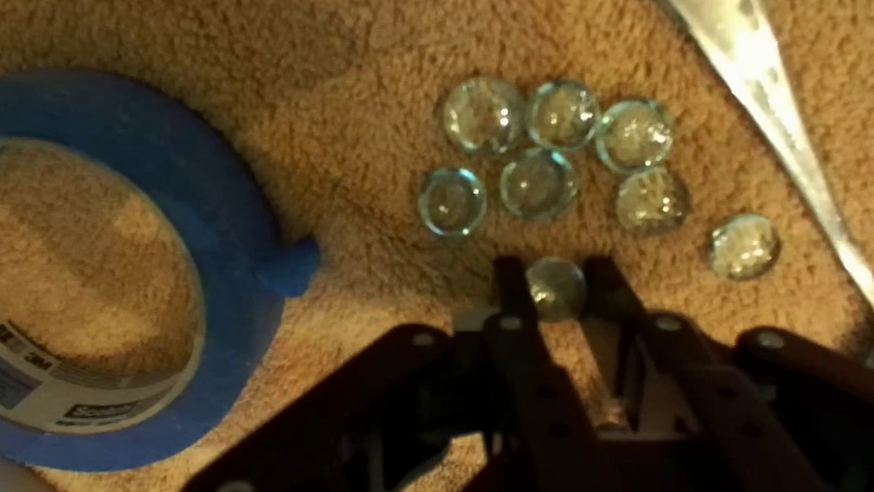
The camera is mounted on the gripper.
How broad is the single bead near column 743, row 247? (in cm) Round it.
2 centimeters.
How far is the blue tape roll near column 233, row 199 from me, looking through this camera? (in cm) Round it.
15 centimeters.
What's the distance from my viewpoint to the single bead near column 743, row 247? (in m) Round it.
0.16 meters.
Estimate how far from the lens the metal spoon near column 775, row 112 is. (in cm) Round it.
15 centimeters.
